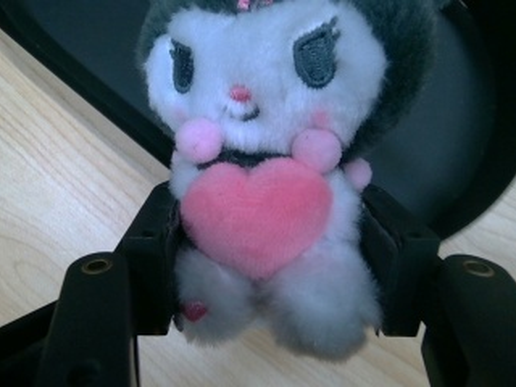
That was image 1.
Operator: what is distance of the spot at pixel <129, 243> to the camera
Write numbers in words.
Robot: Seventy-one millimetres.
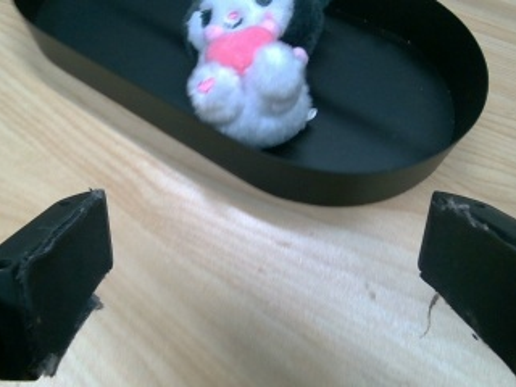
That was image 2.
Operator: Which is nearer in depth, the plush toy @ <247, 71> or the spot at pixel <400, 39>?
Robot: The plush toy @ <247, 71>.
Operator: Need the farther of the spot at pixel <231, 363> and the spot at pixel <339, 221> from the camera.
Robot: The spot at pixel <339, 221>.
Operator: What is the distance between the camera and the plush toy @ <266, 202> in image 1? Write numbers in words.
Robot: Seventy-three millimetres.
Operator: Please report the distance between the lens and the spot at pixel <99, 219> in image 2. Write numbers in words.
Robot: Eighty-four millimetres.
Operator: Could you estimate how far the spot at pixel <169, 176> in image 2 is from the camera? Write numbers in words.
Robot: One hundred seventy-six millimetres.
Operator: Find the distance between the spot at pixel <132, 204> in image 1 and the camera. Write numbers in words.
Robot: One hundred seventy-five millimetres.
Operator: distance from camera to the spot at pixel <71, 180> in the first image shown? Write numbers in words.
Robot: One hundred seventy-six millimetres.
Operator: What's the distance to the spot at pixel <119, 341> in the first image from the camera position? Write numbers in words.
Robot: Forty-nine millimetres.
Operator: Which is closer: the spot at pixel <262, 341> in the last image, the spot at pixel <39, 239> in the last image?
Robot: The spot at pixel <39, 239> in the last image.
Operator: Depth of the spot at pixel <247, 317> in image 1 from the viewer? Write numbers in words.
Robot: Seventy-eight millimetres.
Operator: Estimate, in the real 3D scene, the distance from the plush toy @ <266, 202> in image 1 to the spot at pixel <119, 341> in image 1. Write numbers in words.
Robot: Thirty-eight millimetres.
